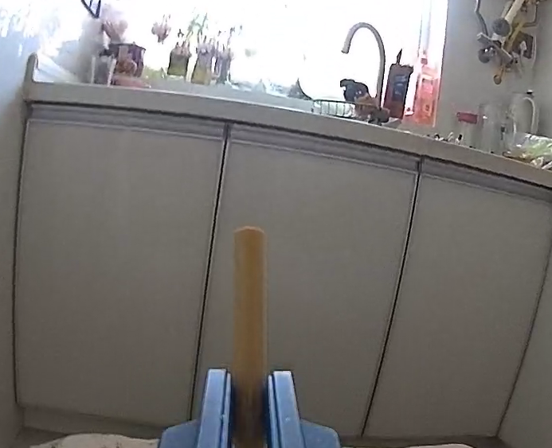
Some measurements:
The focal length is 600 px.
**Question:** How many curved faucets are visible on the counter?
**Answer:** One

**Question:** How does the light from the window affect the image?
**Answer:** The window area is very bright and overexposed.

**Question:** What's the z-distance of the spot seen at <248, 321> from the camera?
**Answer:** Its depth is about 111 mm.

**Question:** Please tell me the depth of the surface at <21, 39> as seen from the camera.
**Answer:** About 730 mm from the camera.

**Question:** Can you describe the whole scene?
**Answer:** This is a kitchen seen from a low angle, with plain pale cabinet doors below a long counter. A curved faucet, bottles and other items stand along the counter in front of a bright window. In the foreground, blue gripper fingers are around an upright tan, wooden-looking stick.

